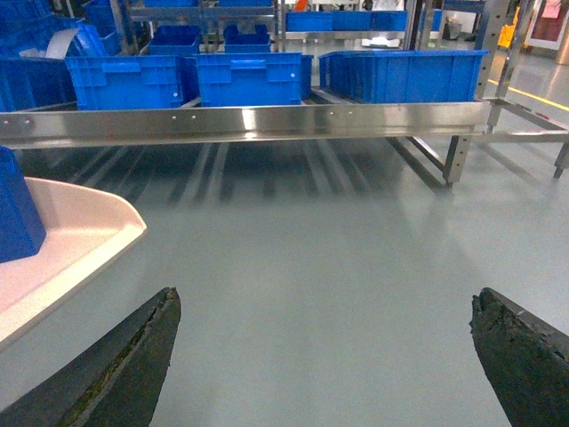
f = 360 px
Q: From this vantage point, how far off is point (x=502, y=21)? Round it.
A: 42 inches
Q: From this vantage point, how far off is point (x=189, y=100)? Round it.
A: 50 inches
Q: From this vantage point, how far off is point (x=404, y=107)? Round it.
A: 43 inches
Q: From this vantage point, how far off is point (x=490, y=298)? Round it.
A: 4 inches
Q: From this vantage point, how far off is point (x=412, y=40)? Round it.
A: 67 inches
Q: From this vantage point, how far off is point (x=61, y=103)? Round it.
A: 49 inches
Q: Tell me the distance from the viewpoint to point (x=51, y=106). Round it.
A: 46 inches
